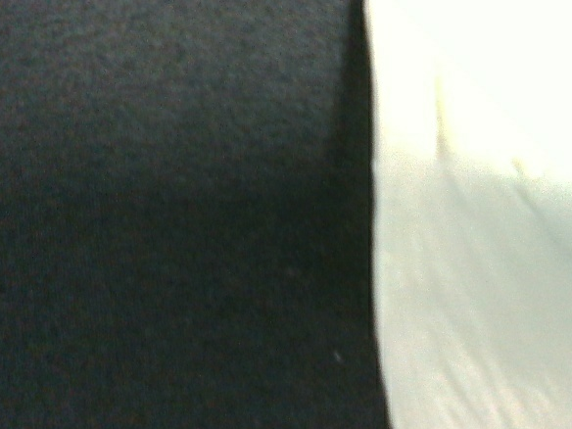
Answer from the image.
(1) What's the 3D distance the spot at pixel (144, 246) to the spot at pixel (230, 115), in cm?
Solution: 2.5 cm
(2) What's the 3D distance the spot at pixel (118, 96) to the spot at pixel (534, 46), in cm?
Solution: 6.5 cm
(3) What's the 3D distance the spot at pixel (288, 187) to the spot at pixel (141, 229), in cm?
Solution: 2.5 cm
